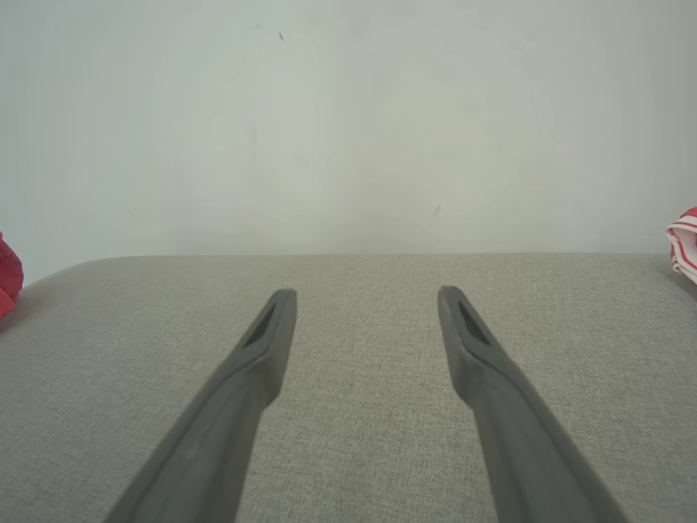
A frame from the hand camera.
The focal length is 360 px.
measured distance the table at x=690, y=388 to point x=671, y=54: 14.7 inches
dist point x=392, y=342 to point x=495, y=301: 3.5 inches
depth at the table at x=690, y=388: 6.2 inches
